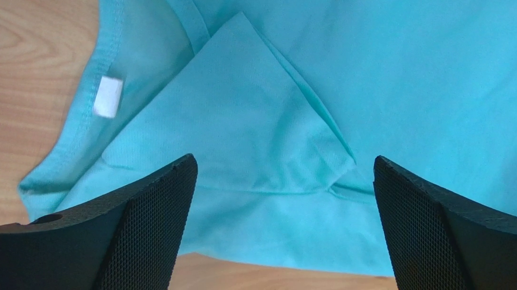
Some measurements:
**In the direction the gripper is pointing, how far off is the small white neck label at pixel 110,87? Measure in meters.**
Approx. 0.06m.

**Along the approach axis only, how far from the fingertips to the cloth at pixel 306,61? Measure in meters.**
I'd say 0.12m.

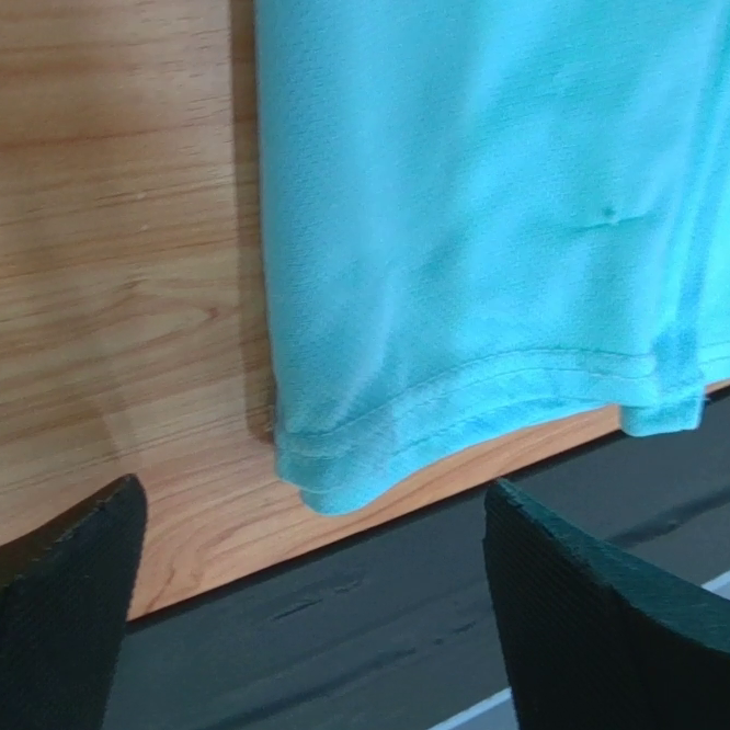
**In the direction the gripper is pointing, how far off is the cloth at pixel 595,184? Measure in meters.**
Approx. 0.06m.

